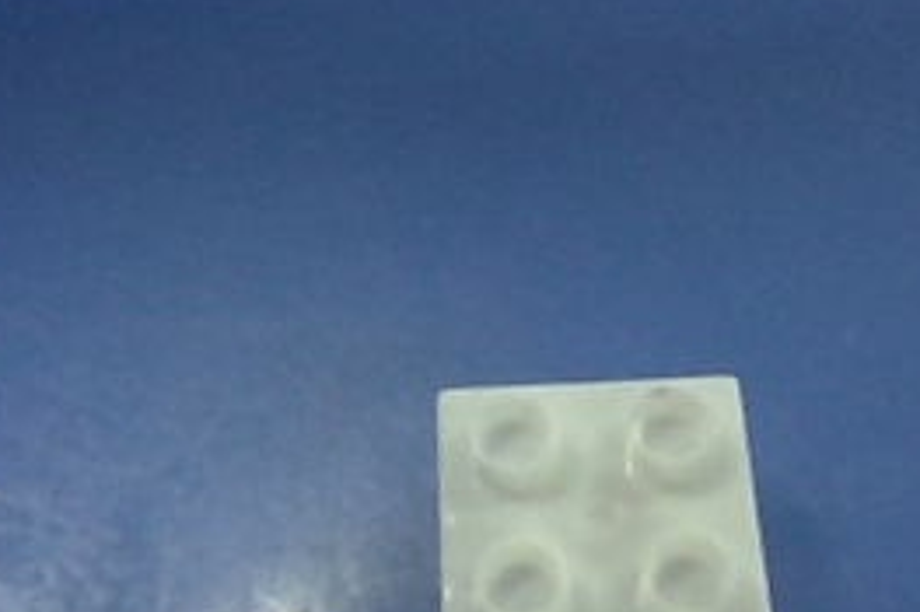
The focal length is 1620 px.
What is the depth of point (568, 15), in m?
0.228
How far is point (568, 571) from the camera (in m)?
0.158
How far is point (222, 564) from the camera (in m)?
0.183
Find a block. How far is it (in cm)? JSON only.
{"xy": [599, 512], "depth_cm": 16.4}
